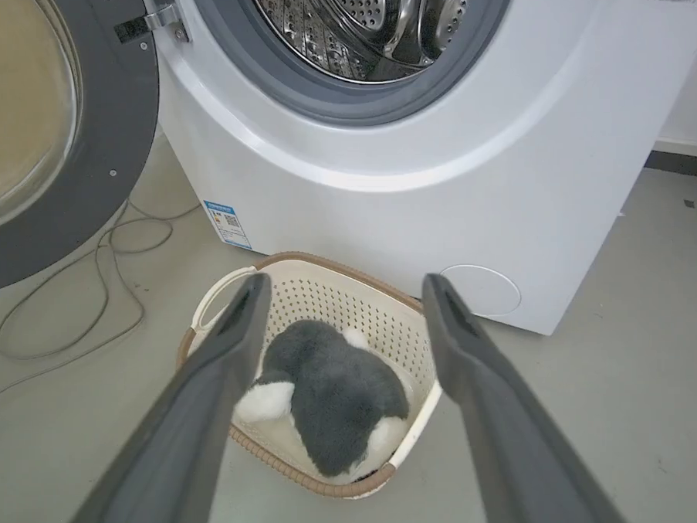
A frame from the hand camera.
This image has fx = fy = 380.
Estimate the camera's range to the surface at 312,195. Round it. Its depth is about 54cm.
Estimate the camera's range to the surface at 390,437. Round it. Its depth is about 41cm.
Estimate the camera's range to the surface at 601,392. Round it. Its depth is about 52cm.
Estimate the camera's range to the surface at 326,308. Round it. Its depth is about 59cm.
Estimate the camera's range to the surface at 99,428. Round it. Its depth is about 56cm.
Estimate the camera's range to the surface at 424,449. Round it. Its depth is about 49cm.
